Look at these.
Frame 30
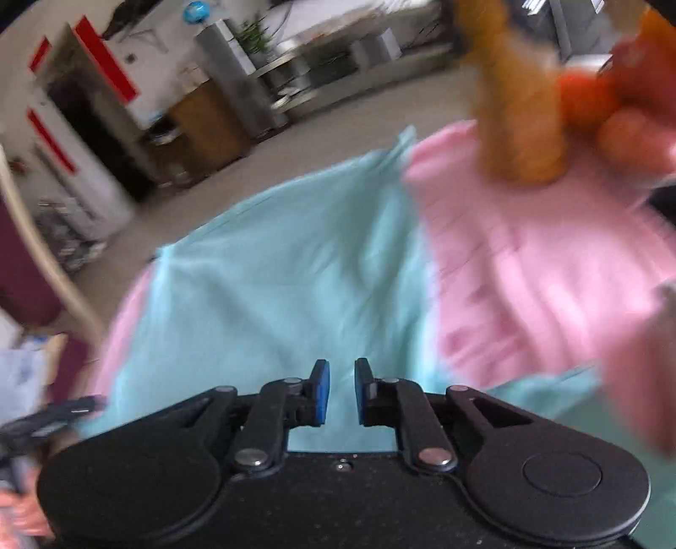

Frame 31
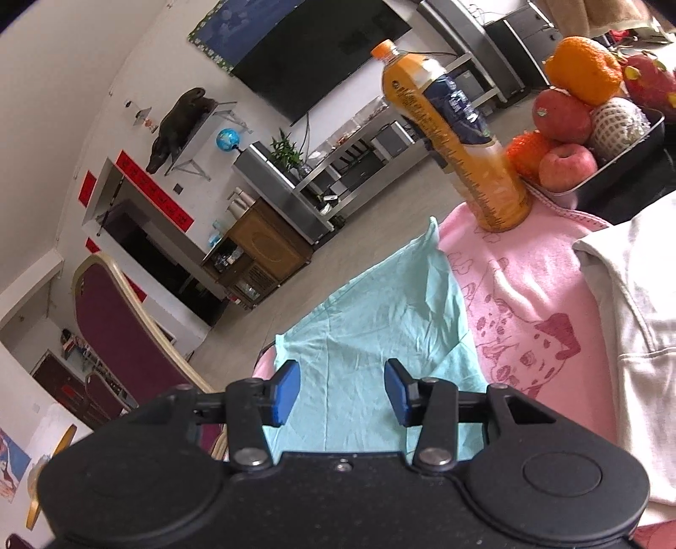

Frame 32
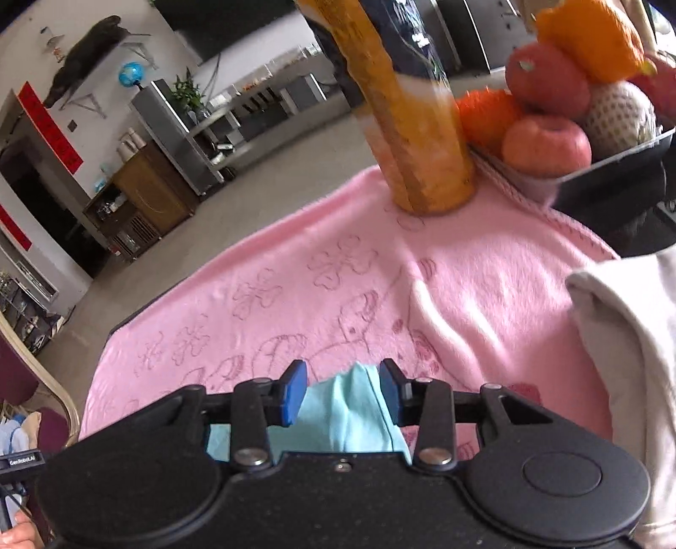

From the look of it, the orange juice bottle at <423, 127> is 22.1 centimetres from the camera.
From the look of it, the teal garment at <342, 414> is 17.7 centimetres from the camera.
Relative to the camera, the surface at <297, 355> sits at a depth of 25.3 centimetres.
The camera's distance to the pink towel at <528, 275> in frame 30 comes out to 18.7 centimetres.
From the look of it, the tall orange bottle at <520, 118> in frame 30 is 19.4 centimetres from the camera.
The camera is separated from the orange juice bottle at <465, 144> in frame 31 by 33.5 centimetres.
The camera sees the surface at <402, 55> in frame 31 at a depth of 30.1 centimetres.
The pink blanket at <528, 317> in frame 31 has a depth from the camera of 28.0 centimetres.
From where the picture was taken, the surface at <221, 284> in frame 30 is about 33.2 centimetres away.
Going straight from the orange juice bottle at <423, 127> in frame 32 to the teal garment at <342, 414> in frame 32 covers 21.8 centimetres.
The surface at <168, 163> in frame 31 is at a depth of 238.6 centimetres.
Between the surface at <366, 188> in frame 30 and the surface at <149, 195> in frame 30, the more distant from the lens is the surface at <149, 195> in frame 30.
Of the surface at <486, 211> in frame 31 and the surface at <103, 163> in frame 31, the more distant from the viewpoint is the surface at <103, 163> in frame 31.
